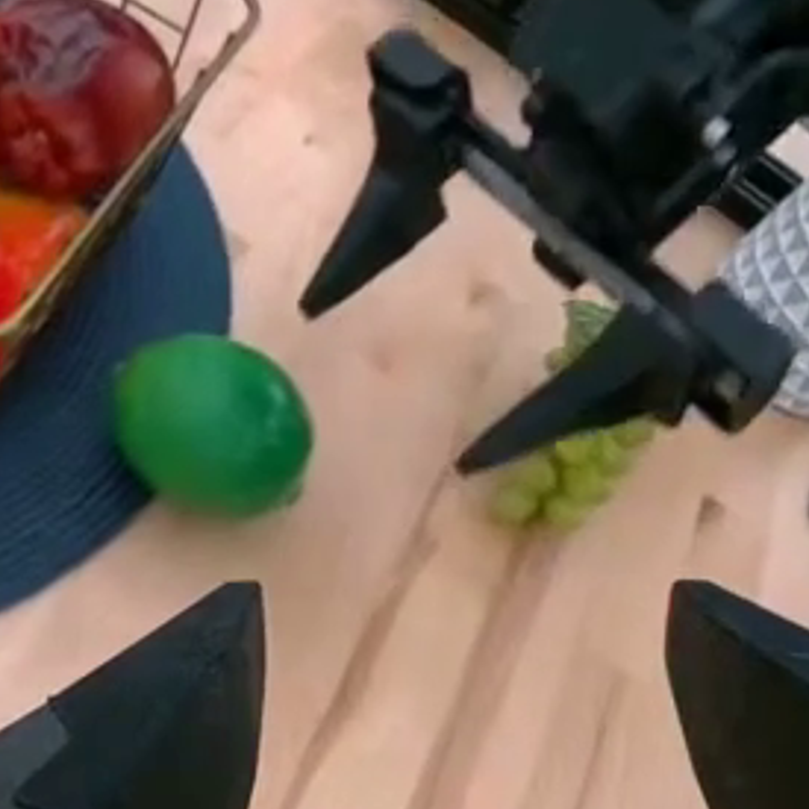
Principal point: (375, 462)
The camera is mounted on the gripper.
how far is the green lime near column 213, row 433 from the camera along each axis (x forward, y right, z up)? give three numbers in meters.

(0.355, -0.060, 0.010)

